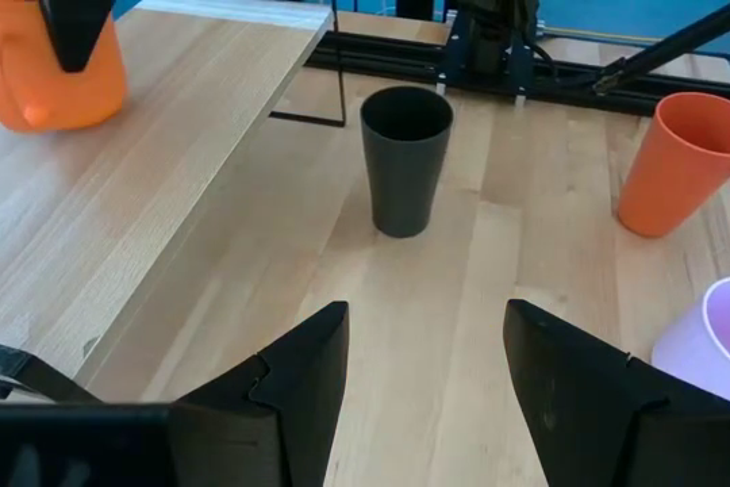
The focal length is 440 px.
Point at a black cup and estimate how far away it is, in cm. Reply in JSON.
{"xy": [406, 115], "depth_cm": 39.7}
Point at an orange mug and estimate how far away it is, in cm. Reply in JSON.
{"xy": [43, 99], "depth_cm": 27.3}
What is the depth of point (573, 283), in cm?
42.3
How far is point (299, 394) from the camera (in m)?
0.067
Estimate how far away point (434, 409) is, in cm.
35.0
